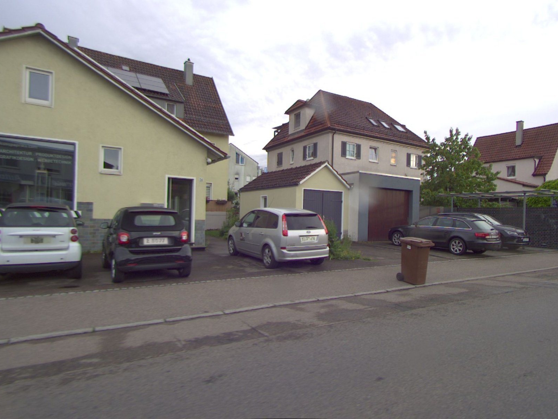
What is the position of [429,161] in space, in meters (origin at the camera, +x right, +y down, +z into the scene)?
(10.95, -3.33, 24.76)

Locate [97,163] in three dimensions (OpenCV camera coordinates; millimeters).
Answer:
(-5887, -1435, 11325)

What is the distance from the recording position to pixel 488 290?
23.5ft

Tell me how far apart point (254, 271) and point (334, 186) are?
875 centimetres

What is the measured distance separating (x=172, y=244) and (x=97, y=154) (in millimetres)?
5682

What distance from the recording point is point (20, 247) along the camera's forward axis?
6904 mm

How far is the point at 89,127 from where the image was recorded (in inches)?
441

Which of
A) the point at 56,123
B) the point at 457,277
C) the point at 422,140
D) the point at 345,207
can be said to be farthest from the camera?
the point at 422,140

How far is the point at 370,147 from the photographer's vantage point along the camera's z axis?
3019cm

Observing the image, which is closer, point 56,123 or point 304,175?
point 56,123

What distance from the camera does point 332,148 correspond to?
25.6m

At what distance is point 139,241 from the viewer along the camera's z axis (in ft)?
24.1

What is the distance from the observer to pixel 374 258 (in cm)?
1076

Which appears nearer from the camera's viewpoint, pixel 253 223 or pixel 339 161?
pixel 253 223

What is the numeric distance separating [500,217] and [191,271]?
1745 centimetres

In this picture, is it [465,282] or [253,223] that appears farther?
[253,223]

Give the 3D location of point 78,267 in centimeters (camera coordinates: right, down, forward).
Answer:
(-429, 119, 748)

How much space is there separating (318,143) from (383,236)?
11.0 meters

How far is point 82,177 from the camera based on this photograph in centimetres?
1109

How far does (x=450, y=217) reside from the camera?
528 inches

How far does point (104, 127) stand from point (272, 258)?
23.3 ft

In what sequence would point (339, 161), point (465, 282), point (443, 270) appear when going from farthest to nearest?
point (339, 161), point (443, 270), point (465, 282)

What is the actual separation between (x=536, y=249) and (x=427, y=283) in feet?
32.5
